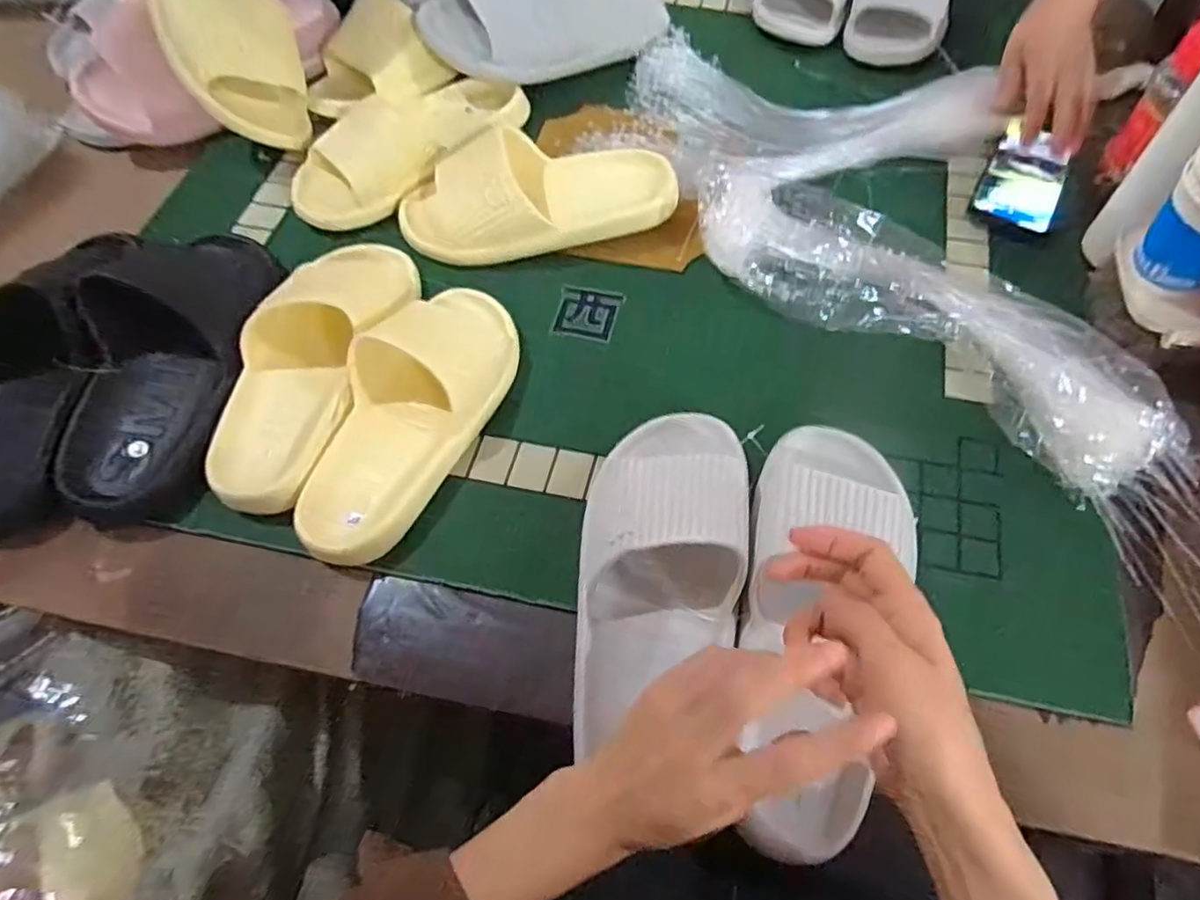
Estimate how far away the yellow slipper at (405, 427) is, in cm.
47.3
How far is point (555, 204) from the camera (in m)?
0.534
